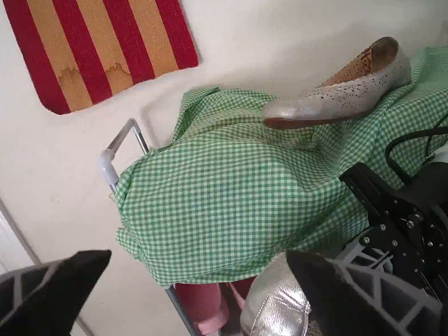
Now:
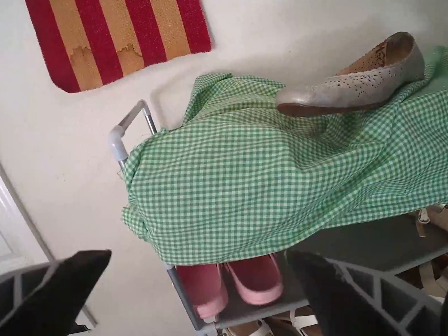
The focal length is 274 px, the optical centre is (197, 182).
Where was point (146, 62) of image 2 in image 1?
[134, 80]
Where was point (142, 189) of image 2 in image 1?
[134, 212]
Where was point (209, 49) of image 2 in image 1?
[196, 64]
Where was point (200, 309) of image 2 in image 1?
[201, 325]
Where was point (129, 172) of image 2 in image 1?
[120, 196]
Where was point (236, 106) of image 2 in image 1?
[224, 122]
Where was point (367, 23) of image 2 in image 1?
[352, 28]
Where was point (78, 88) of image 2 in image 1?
[68, 109]
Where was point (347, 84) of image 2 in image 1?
[330, 96]
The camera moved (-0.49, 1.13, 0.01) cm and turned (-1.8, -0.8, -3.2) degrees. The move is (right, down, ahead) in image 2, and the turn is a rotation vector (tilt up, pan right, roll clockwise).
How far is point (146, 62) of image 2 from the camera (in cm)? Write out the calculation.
Match in image 1: (134, 80)
Lens distortion: small
Corrected for the turn = (134, 80) rotated by (1.8, 0.8, 3.2) degrees = (143, 67)
Shift in y = 67 - 62 = 5 px, too small to triangulate
Depth by eye ≈ 55.7 cm
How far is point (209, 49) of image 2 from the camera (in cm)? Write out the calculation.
Match in image 1: (196, 64)
Lens distortion: small
Corrected for the turn = (196, 64) rotated by (1.8, 0.8, 3.2) degrees = (207, 54)
Shift in y = 54 - 49 = 5 px, too small to triangulate
Depth by eye ≈ 54.5 cm
